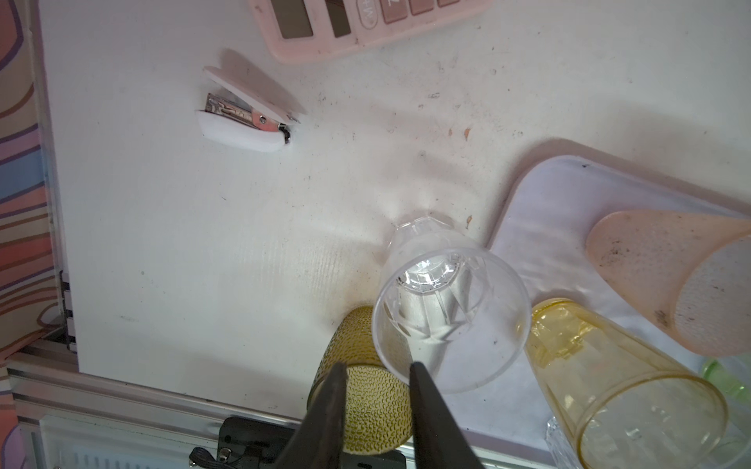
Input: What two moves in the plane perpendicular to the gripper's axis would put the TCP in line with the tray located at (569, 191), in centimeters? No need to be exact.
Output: 15 centimeters to the right; 2 centimeters up
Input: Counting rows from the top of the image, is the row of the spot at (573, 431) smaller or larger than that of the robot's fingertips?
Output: larger
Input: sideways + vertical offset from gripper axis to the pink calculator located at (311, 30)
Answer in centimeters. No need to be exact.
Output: 4 centimeters to the left; 12 centimeters up
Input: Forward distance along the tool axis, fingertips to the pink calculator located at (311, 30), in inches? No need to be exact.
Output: ~5 inches
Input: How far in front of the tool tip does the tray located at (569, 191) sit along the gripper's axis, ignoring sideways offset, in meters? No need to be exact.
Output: ~0.13 meters
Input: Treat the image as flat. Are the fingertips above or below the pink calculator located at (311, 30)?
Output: below
